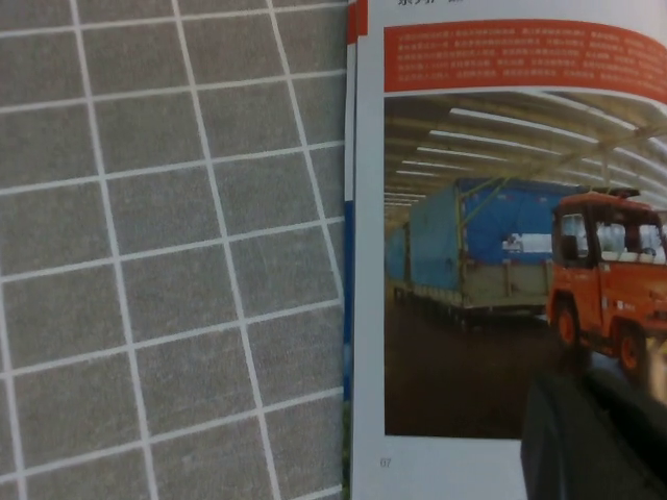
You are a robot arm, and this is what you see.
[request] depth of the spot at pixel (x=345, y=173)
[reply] 33.5 centimeters
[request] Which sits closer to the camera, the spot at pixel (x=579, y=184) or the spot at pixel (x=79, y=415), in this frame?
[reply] the spot at pixel (x=79, y=415)
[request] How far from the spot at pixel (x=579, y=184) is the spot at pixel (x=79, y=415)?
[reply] 26.6 centimeters
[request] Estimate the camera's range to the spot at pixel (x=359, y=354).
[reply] 30.5 centimeters
